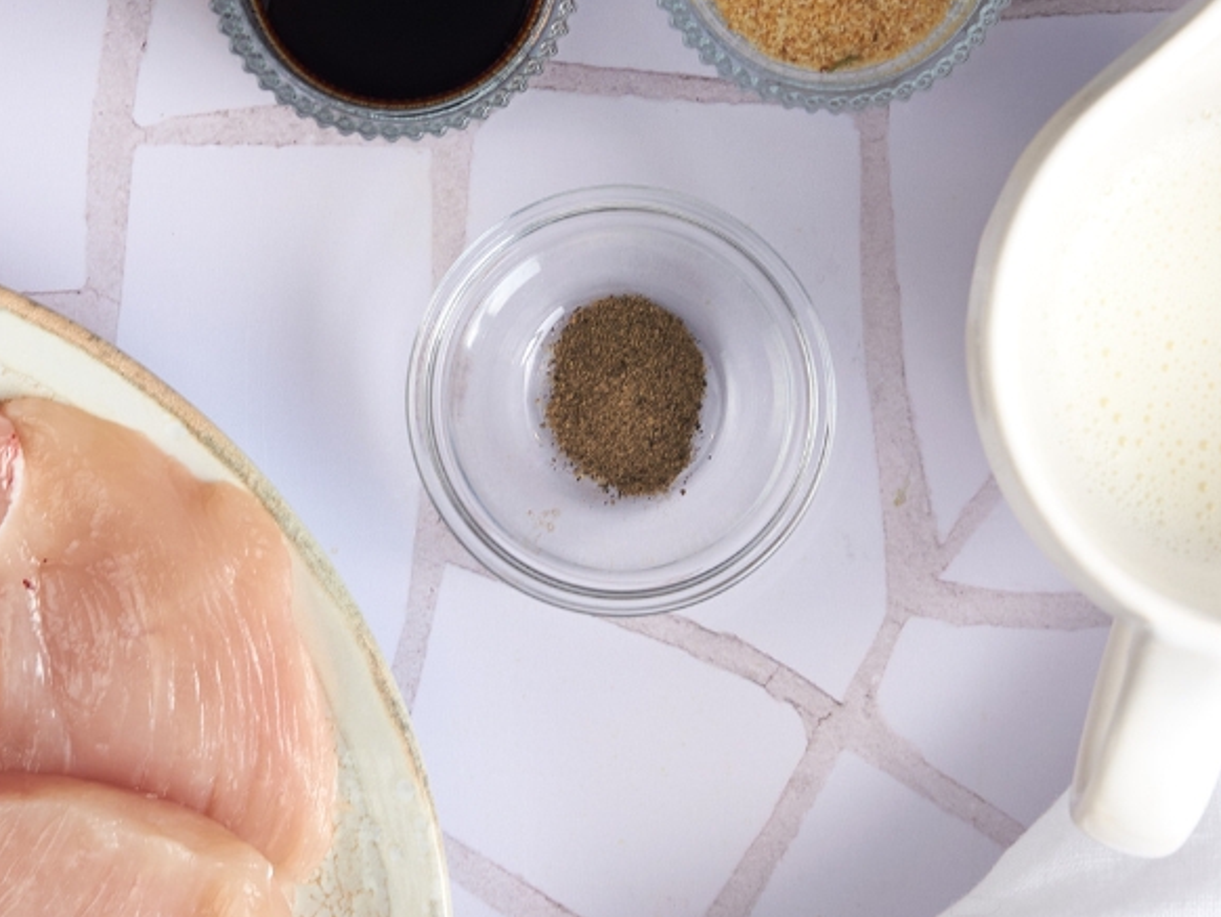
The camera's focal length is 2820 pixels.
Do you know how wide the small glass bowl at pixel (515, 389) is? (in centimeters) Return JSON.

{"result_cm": 6.6}

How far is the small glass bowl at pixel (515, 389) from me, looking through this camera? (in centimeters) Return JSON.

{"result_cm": 43.8}

